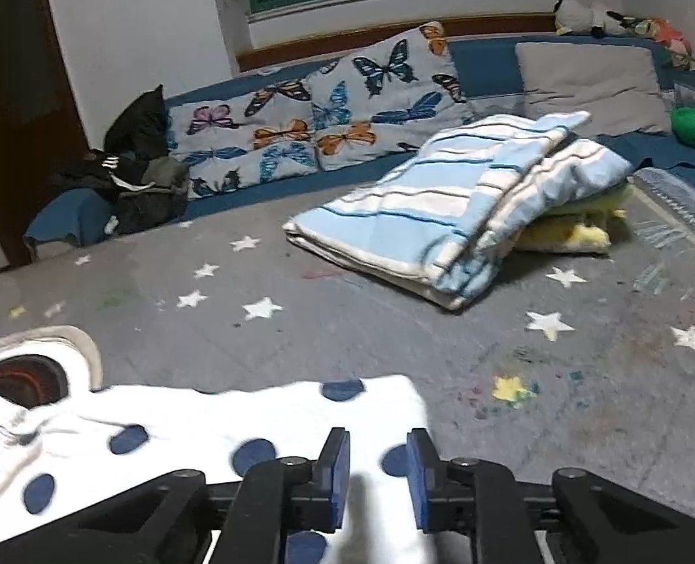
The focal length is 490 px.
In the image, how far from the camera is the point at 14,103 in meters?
2.109

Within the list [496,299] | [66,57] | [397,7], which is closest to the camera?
[496,299]

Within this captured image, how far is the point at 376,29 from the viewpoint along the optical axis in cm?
212.6

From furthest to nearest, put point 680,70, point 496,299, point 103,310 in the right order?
1. point 680,70
2. point 103,310
3. point 496,299

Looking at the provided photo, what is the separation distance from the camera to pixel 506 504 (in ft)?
0.241

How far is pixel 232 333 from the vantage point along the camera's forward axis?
0.327 meters

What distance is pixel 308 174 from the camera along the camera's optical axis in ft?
5.518

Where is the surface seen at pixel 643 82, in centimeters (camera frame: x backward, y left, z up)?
(-159.5, -118.3, 84.8)

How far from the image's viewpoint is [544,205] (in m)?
0.297

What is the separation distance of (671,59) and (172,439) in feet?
7.615

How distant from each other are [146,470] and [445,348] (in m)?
0.171

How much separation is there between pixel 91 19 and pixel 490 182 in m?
2.284

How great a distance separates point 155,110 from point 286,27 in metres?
0.909

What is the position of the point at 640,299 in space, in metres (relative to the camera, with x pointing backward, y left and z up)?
(-0.269, -0.186, -0.008)

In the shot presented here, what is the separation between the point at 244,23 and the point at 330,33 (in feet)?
1.586

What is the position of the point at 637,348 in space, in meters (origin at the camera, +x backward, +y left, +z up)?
(-0.235, -0.162, -0.035)

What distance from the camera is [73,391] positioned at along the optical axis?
1.023 feet

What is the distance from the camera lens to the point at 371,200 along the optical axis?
1.286 feet

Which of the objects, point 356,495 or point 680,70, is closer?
point 356,495

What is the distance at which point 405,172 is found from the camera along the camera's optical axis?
0.397m

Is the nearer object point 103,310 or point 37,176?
point 103,310

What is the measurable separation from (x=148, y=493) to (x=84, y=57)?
8.025ft
